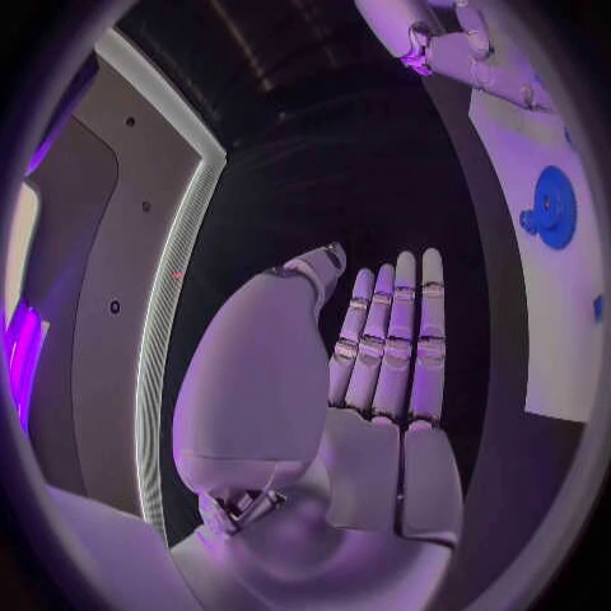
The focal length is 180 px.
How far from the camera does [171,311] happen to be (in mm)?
1035

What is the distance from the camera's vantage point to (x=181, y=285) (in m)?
1.11
